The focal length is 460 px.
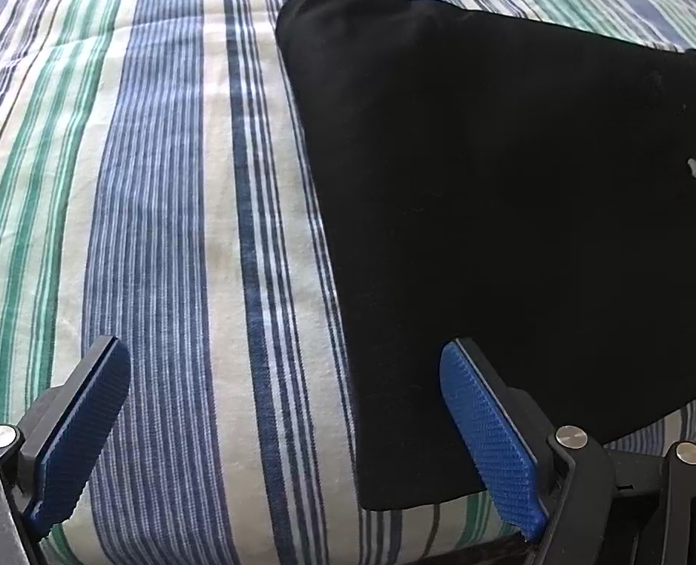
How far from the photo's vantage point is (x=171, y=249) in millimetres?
187

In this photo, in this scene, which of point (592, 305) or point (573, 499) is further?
point (592, 305)

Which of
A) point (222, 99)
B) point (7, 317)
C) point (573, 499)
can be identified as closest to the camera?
point (573, 499)

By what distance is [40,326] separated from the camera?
6.57 inches

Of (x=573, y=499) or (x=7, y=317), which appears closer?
(x=573, y=499)

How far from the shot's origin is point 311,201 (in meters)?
0.20

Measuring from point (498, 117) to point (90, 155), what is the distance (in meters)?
0.20

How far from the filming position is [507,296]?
0.520 feet

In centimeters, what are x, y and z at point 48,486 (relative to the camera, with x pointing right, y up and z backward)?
(-4.8, -3.7, -6.0)

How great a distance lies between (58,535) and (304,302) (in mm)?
142

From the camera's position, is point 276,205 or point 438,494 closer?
point 438,494

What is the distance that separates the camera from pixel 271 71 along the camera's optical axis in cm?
24.6

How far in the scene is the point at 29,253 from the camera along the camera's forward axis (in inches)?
7.09

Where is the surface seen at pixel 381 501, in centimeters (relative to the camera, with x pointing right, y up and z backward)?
(1.1, -6.4, -12.2)

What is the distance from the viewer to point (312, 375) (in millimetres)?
168

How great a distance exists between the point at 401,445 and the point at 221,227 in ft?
0.39

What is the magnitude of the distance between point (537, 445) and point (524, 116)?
5.95 inches

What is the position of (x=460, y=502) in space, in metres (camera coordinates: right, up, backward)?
(0.046, -0.087, -0.162)

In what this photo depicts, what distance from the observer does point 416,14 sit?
0.658 ft

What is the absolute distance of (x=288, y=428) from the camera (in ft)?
0.52

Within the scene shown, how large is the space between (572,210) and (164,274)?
17.3 centimetres

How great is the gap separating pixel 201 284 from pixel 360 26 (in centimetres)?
14.4

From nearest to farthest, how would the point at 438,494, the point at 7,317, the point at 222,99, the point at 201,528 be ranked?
the point at 438,494, the point at 201,528, the point at 7,317, the point at 222,99
